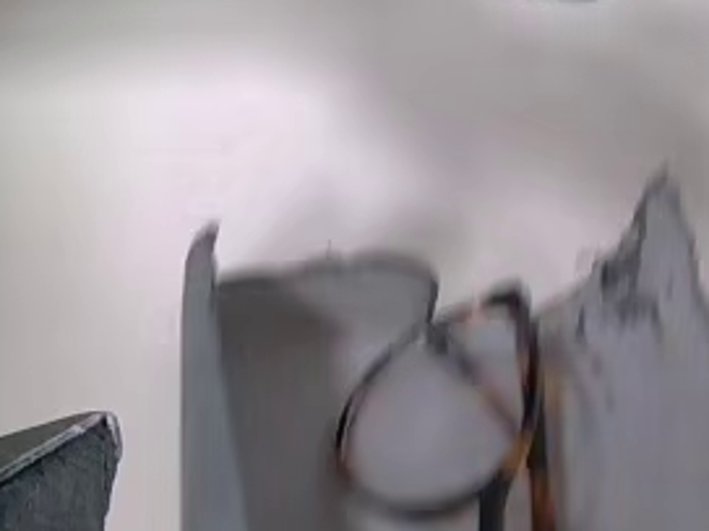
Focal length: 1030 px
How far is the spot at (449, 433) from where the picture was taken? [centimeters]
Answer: About 22.2 centimeters.
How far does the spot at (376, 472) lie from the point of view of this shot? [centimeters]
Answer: About 21.5 centimeters.
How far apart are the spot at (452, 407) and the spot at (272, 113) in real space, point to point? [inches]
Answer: It's about 4.1 inches.
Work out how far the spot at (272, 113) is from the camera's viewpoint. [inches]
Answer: Roughly 11.3 inches from the viewpoint.
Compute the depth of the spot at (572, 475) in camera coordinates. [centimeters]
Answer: Roughly 21.5 centimeters.
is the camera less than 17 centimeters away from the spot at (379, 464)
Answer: No
